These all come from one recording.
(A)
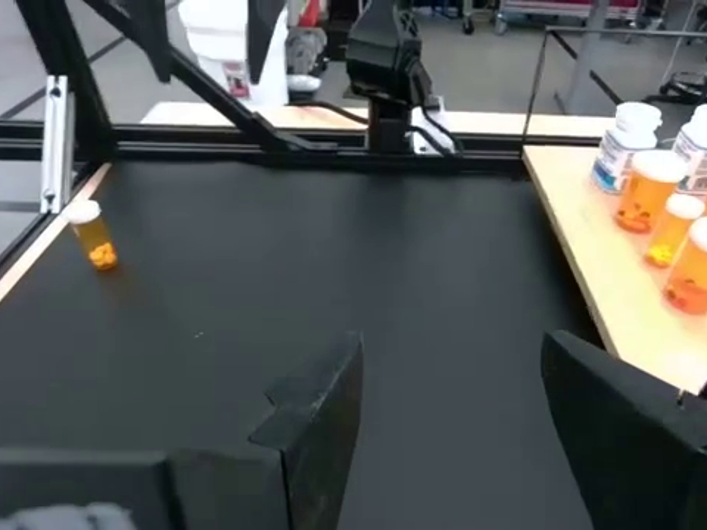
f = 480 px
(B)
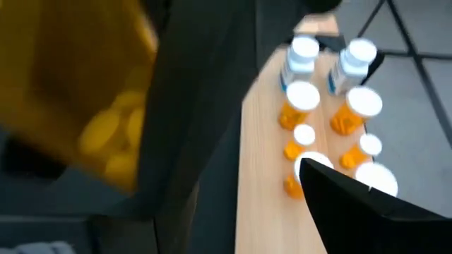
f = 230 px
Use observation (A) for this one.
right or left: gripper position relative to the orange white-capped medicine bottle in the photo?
Left.
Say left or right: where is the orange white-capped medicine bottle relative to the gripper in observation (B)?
Right.
